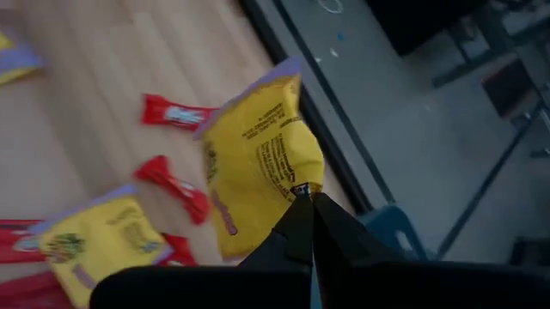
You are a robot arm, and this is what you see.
Give the depth of the yellow candy packet located at (x=257, y=163) relative to the camera.
Answer:
12.0 cm.
How far back is the surface at (x=485, y=162) relative to the surface at (x=248, y=142), as seen by the camera?
Answer:
226.0 cm.
what depth is the surface at (x=455, y=248) at
Answer:
184.4 cm.
Now determine: the surface at (x=358, y=153) or the surface at (x=17, y=74), which is farther from the camera?
Answer:
The surface at (x=358, y=153).
I'd like the distance from the camera to the surface at (x=323, y=15).
Answer:
186.8 cm.
What's the depth of the surface at (x=223, y=233) in this frame?
Answer:
13.4 cm.
Let me check the distance from the yellow candy packet located at (x=257, y=163) to the surface at (x=223, y=233).
Answer:
4.1 cm.
How much distance lies between the surface at (x=323, y=15) and the surface at (x=485, y=162), point to point?
Answer:
185.6 cm.
